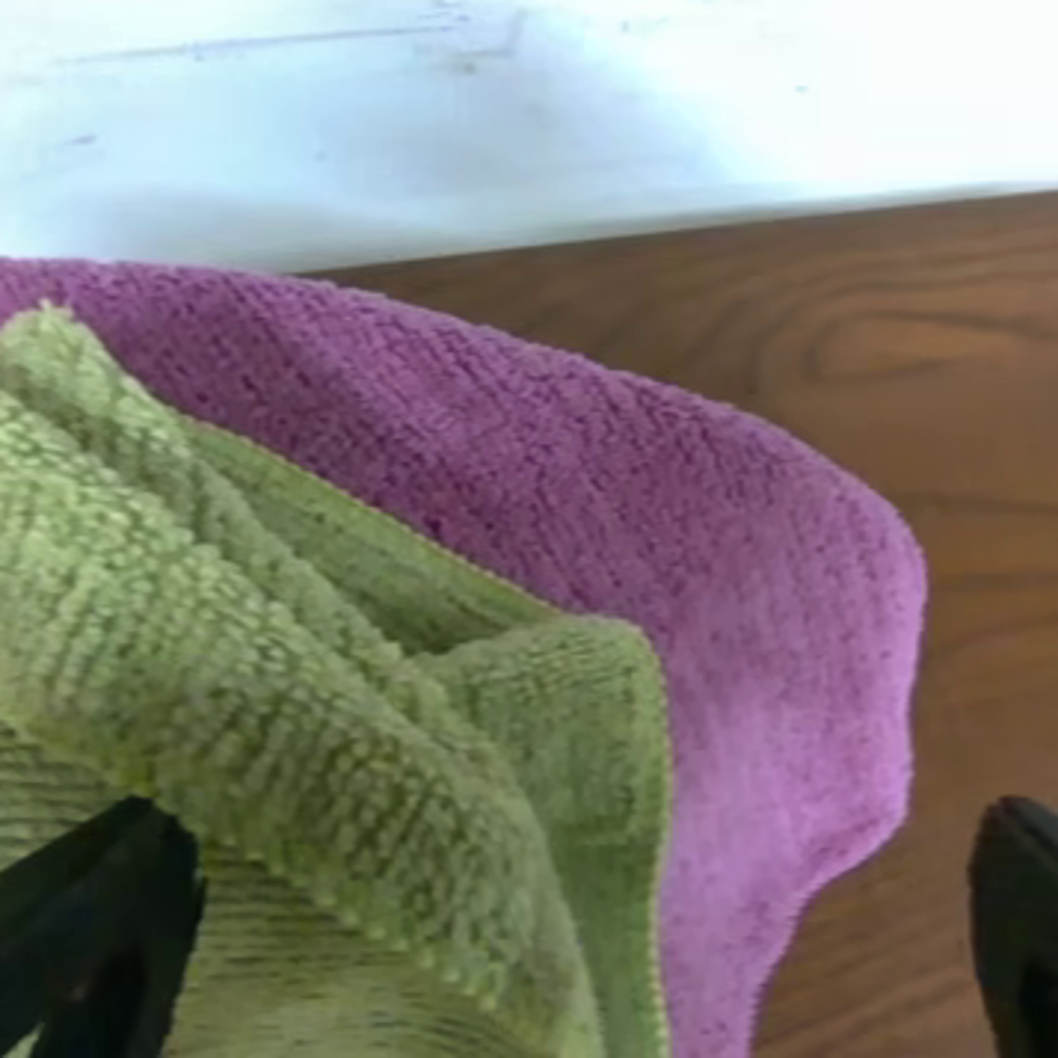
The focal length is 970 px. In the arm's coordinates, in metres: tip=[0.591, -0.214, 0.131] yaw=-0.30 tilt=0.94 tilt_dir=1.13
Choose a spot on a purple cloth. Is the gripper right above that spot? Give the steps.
Purple cloth: at (620, 493)
Going straight down, the gripper lands at: (553, 888)
Gap right in the picture ≈ 0.019 m
Gap up in the picture ≈ 0.075 m
Picture right, in the arm's axes = (cos(yaw), sin(yaw)) = (cos(-0.30), sin(-0.30)) = (0.955, -0.296)
Picture up, in the arm's axes = (-sin(yaw), cos(yaw)) = (0.296, 0.955)
Move = gap right * picture right + gap up * picture up = 0.019 * (0.955, -0.296) + 0.075 * (0.296, 0.955) = (0.040, 0.066) m
Target = tip + move = (0.591, -0.214) + (0.040, 0.066) = (0.631, -0.148) m
Length of the move = sqrt(0.040^2 + 0.066^2) = 0.077 m
Lined up (within 0.02 m)? 0.077 >= 0.02, so no
